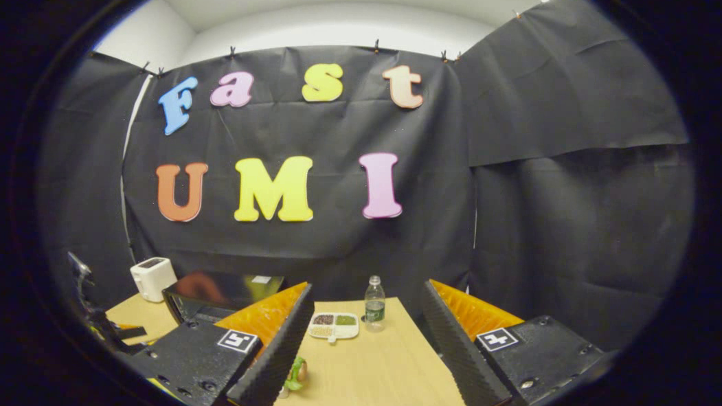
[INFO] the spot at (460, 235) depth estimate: 99.6 cm.
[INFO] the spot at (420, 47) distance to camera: 100.6 cm.
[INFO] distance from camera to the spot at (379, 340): 55.0 cm.
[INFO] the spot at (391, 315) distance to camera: 70.7 cm.
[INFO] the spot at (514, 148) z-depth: 70.7 cm.
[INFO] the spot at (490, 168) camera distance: 87.1 cm.
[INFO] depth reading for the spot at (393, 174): 94.0 cm.
